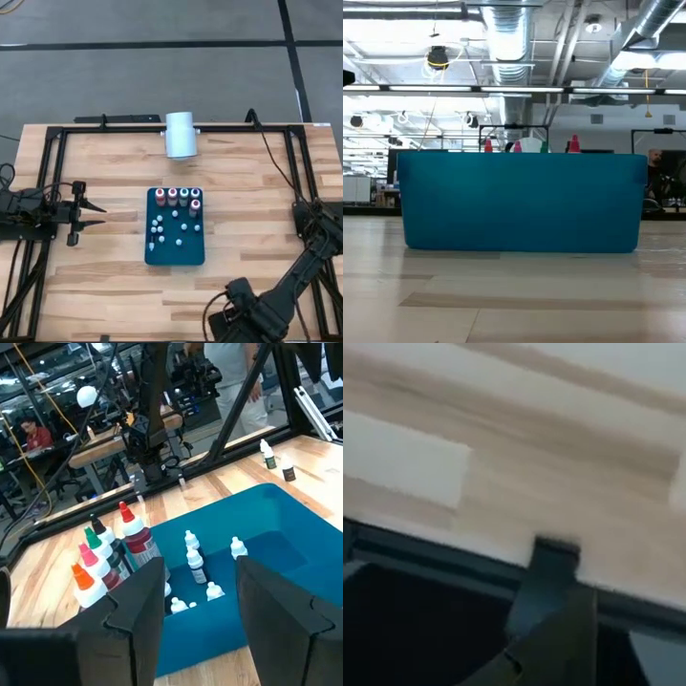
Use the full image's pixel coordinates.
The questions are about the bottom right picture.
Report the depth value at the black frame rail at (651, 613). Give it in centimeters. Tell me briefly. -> Somewhere near 26.2 centimeters.
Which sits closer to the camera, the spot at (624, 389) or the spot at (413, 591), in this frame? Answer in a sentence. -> The spot at (624, 389) is closest.
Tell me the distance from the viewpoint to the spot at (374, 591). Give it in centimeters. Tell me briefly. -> Depth: 28.9 centimeters.
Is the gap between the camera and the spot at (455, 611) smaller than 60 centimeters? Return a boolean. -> true
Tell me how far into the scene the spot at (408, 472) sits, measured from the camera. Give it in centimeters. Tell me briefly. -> Maybe 26.6 centimeters.
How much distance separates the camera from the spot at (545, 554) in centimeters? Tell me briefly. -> Approximately 25.6 centimeters.
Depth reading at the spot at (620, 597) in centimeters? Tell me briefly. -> Close to 26.4 centimeters.
